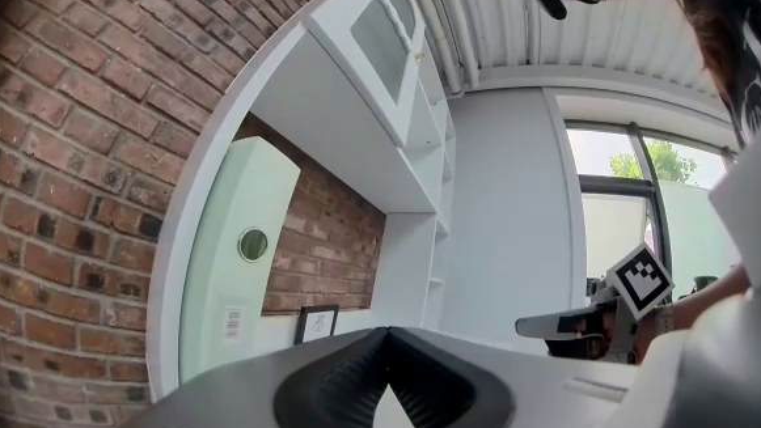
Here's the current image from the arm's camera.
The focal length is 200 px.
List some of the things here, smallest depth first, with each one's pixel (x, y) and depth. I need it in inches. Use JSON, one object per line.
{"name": "light green binder", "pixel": [241, 223], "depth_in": 5.3}
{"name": "small black picture frame", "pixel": [313, 322], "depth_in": 19.4}

